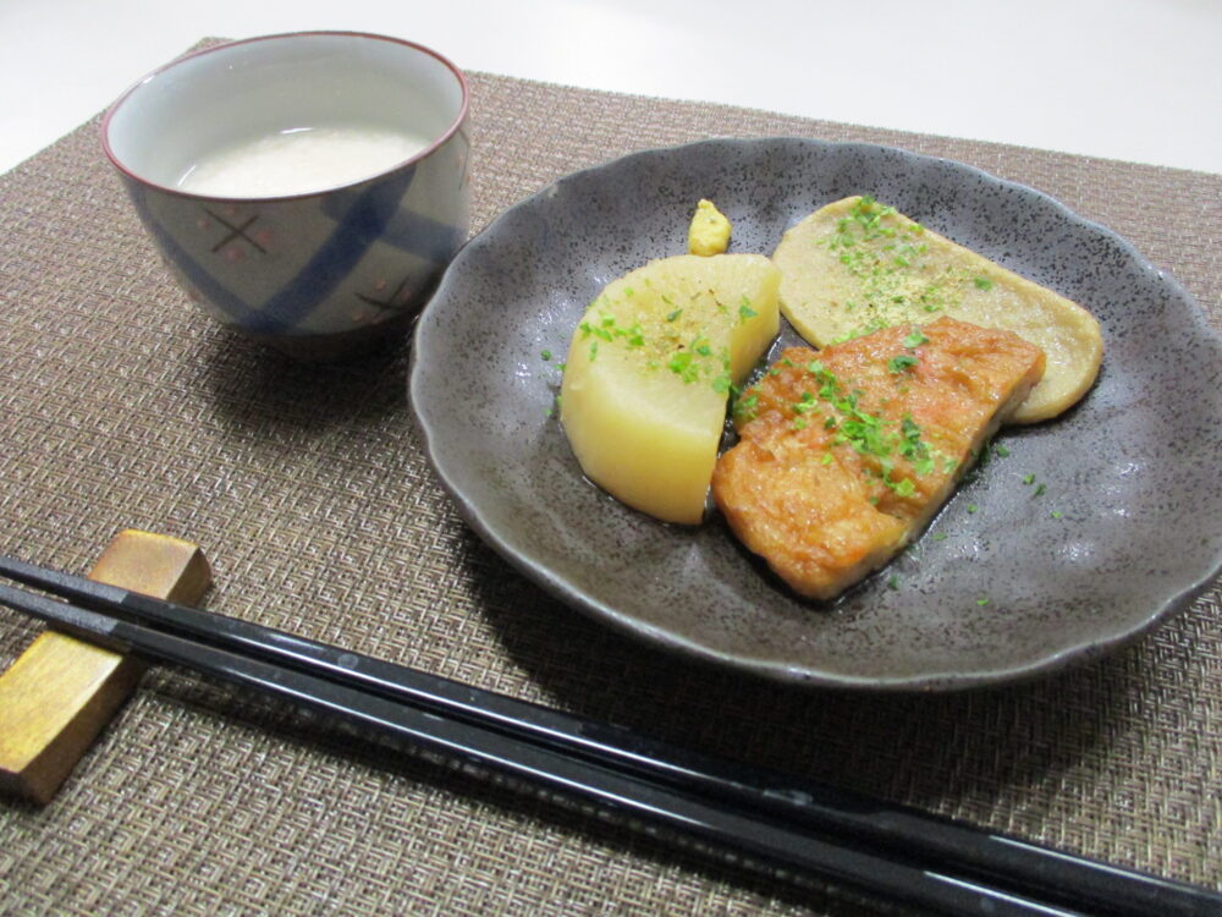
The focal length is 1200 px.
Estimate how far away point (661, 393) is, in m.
0.265
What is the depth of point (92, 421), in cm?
30.2
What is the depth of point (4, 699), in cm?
23.7
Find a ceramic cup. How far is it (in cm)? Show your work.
Location: (300, 182)
Edge pixels: (102, 138), (468, 219)
Size in the image = √((468 - 102)² + (219 - 138)²) = 375 px
Real size ≈ 9.2 cm
Distance from the camera = focal length · real size / size in the image = 1200 · 9.2 / 375 = 29.4 cm
